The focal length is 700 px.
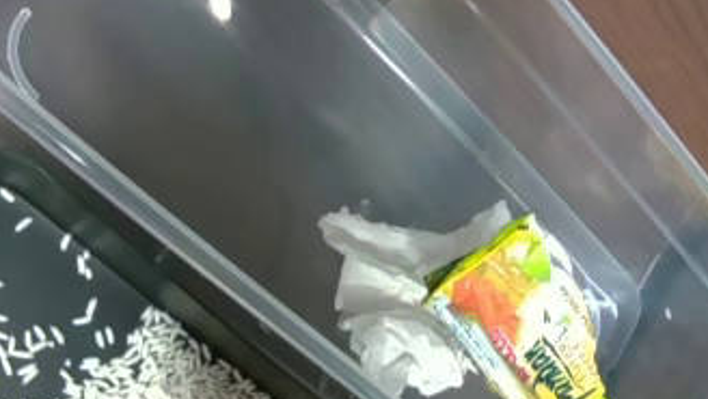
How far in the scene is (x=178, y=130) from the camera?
267 millimetres

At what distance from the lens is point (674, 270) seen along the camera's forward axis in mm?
298

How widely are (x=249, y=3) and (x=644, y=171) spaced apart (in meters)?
0.16

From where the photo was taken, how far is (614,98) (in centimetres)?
23.5

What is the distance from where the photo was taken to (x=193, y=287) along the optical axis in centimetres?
26.7

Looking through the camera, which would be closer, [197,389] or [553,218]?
[197,389]

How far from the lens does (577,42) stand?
0.23m

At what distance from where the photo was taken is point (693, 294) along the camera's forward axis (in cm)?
29.9

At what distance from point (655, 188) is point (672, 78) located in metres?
0.15

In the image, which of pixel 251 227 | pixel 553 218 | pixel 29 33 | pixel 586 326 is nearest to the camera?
pixel 29 33

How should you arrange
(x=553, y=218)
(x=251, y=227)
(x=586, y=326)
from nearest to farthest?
(x=251, y=227) → (x=586, y=326) → (x=553, y=218)

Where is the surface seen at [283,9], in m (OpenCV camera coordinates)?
(-0.028, -0.076, 0.287)

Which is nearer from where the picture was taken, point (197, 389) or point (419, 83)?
point (197, 389)

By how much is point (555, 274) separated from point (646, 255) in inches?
3.42

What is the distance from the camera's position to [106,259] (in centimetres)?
25.5

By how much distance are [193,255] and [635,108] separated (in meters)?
0.16

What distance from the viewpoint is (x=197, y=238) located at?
261 mm

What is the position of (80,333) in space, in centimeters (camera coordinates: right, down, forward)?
(-9.7, 4.8, 25.1)

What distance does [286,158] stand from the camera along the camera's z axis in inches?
11.19

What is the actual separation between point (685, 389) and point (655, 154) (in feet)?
0.39

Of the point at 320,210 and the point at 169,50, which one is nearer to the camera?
the point at 169,50

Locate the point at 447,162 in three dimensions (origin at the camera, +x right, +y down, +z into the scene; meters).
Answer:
(0.042, -0.016, 0.314)

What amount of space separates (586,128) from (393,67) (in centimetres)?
8.9
